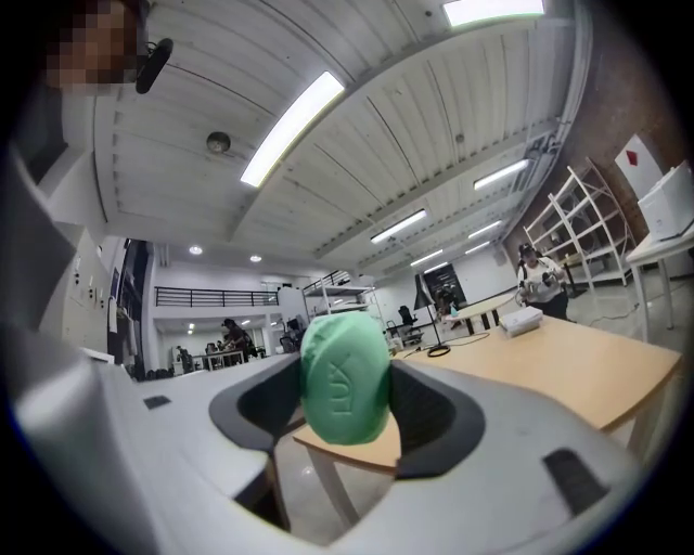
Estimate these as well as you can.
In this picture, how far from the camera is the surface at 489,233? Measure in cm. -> Approximately 465.3 cm.
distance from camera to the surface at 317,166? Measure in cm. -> Its depth is about 184.8 cm.
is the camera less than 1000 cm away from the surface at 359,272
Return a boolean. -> true
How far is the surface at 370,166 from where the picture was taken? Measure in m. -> About 2.030 m.
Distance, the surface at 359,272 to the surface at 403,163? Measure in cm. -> Around 371.5 cm.
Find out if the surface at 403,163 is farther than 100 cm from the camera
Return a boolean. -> true
